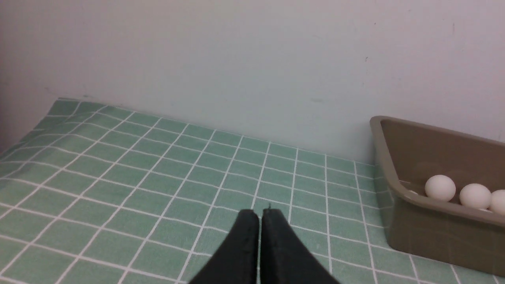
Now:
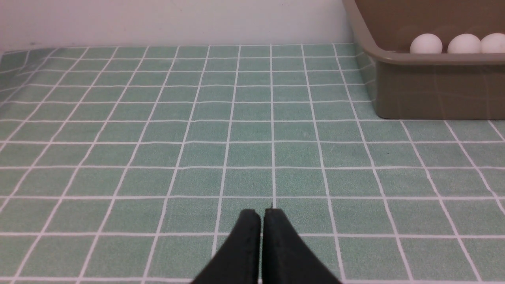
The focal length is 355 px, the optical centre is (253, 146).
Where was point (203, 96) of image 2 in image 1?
[229, 183]
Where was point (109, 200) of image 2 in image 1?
[123, 271]
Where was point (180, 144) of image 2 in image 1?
[199, 227]
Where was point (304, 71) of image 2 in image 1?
[325, 182]
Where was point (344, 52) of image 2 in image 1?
[363, 172]
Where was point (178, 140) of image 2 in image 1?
[198, 222]
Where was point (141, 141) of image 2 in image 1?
[163, 215]
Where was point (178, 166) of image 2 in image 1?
[193, 250]
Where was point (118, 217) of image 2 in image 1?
out of view
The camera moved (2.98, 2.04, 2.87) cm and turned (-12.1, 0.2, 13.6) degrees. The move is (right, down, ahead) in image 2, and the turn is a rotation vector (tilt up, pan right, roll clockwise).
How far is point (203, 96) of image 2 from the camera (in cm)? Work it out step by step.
Match in image 1: (229, 183)
Lens distortion: small
Corrected for the turn = (229, 183) rotated by (12.1, -0.2, -13.6) degrees = (228, 113)
Parallax in x = 228 - 203 = 25 px
Pixels from centre = 228 - 253 = -25 px
Depth = (focal length * move right - pixels from centre * move ahead) / parallax = (355 * 2.98 - (-25) * 2.87) / 25 = (1057.9 - (-71.75)) / 25 = 1129.65 / 25 = 45.2 cm
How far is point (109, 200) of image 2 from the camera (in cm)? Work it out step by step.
Match in image 1: (123, 271)
Lens distortion: small
Corrected for the turn = (123, 271) rotated by (12.1, -0.2, -13.6) degrees = (152, 217)
Parallax in x = 152 - 109 = 43 px
Pixels from centre = 152 - 253 = -101 px
Depth = (focal length * move right - pixels from centre * move ahead) / parallax = (355 * 2.98 - (-101) * 2.87) / 43 = (1057.9 - (-289.87)) / 43 = 1347.77 / 43 = 31.3 cm
